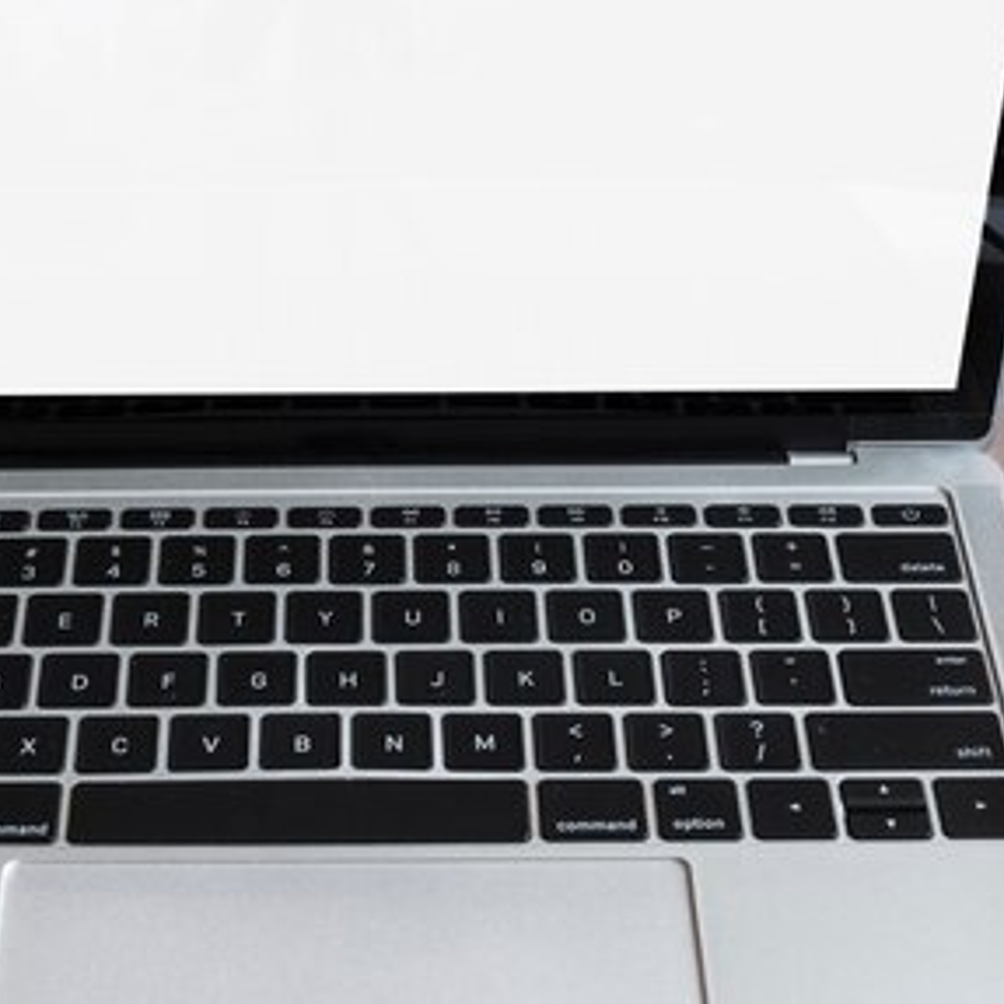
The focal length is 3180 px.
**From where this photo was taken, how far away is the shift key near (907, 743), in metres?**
About 0.652 metres

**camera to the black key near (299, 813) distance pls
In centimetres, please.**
About 64.4 centimetres

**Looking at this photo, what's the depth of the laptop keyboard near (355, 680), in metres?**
About 0.667 metres

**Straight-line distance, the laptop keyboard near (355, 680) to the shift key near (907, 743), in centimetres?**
About 11.5 centimetres

